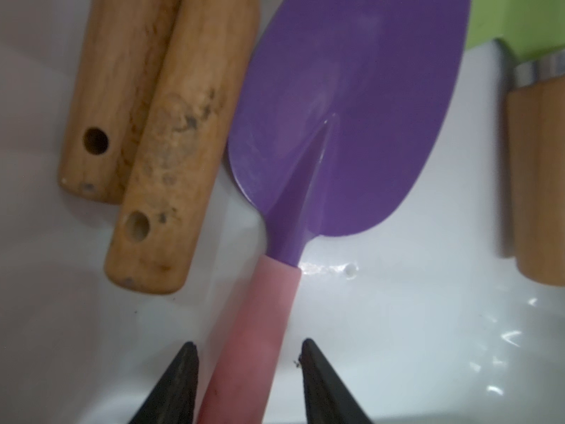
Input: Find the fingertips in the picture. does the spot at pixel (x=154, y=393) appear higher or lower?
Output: The spot at pixel (x=154, y=393) is lower in the picture.
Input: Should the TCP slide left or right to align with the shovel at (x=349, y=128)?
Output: Should be right.
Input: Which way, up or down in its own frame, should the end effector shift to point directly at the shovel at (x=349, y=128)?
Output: Shift up.
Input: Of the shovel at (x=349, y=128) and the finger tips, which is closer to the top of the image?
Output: The shovel at (x=349, y=128) is closer to the top edge than the finger tips.
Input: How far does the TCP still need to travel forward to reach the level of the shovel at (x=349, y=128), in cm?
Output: It's 2.7 cm.
